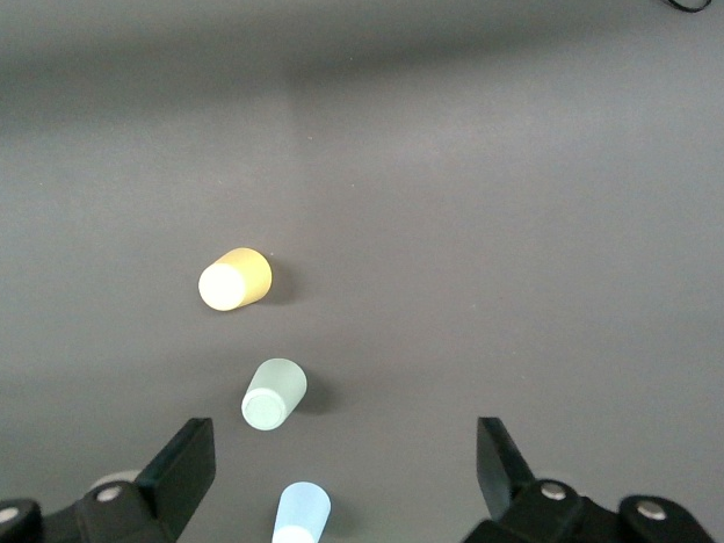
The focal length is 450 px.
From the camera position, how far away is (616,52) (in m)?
0.542

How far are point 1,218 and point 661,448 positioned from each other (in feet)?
3.206

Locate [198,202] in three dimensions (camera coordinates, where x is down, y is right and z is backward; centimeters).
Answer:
(-9.2, -21.8, -60.2)

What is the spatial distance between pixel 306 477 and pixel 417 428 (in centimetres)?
18.1

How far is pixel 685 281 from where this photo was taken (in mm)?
583

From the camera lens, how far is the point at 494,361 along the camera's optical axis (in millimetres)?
615

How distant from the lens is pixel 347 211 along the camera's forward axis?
592 millimetres

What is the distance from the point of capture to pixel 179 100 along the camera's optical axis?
1.907 ft

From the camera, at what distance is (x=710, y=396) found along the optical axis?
60.6 cm

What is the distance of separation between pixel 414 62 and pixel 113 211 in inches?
17.53

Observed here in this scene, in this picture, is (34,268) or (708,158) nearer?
(708,158)

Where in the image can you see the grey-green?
(274,393)

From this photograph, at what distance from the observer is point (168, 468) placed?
0.119 m

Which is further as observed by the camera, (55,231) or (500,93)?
(55,231)

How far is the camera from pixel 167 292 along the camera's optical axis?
625 millimetres

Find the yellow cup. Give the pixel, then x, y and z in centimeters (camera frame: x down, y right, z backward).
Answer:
(233, 281), at (1.2, -15.0, -52.7)

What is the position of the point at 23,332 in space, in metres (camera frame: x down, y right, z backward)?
(0.088, -0.488, -0.646)

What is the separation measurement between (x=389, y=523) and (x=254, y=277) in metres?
0.422

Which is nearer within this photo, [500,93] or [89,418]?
[500,93]
